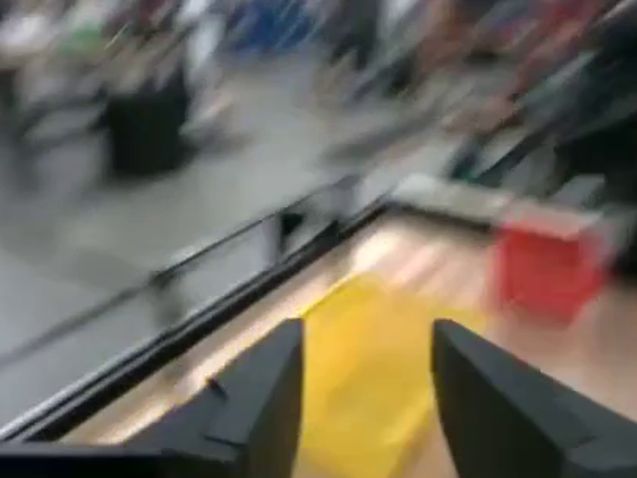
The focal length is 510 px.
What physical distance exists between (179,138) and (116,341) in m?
2.018

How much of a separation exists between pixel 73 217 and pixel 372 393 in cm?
293.0

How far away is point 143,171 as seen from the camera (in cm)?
340.2

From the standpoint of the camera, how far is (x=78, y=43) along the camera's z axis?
3581mm

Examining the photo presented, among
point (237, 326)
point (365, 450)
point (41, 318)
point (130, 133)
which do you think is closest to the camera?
point (365, 450)

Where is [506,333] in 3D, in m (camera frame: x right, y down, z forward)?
(0.200, 0.100, 0.537)

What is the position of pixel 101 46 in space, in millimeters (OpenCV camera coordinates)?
(-1522, -1349, 3658)

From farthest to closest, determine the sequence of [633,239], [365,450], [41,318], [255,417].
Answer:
[41,318]
[633,239]
[365,450]
[255,417]

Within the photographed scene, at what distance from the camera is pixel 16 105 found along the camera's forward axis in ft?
11.278

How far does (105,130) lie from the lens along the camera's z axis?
332.4 centimetres

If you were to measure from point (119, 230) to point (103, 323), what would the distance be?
34.69 inches

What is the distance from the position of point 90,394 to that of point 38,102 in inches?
144.37

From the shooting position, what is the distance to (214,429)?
0.198 feet

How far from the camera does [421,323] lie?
0.397 metres

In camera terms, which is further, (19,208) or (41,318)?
(19,208)

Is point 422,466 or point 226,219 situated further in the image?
point 226,219

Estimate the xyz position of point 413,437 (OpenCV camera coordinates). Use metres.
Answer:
(0.063, 0.132, 0.336)

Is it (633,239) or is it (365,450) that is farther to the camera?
(633,239)

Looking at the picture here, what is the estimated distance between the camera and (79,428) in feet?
1.297

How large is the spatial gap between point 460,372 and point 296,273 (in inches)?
21.46

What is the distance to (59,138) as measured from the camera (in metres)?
3.799

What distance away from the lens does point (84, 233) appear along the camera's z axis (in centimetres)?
275.9

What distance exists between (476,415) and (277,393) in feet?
0.104
